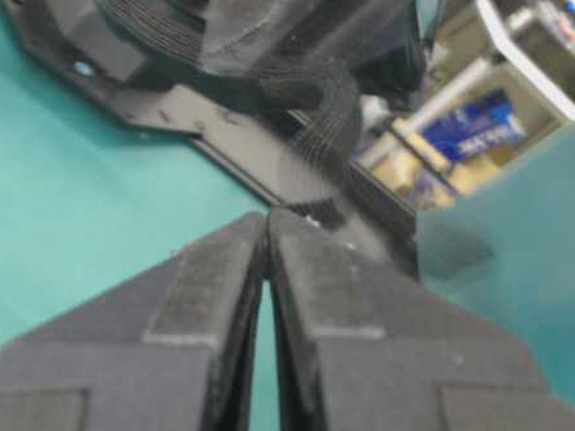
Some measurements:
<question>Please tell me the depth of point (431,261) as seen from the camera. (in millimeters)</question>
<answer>823 mm.</answer>
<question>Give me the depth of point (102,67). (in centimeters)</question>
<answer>59.4 cm.</answer>
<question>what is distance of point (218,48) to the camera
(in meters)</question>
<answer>0.179 m.</answer>
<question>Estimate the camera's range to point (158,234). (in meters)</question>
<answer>0.556 m.</answer>
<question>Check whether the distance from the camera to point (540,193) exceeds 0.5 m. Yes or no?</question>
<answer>Yes.</answer>
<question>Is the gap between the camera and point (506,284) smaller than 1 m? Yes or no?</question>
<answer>Yes.</answer>
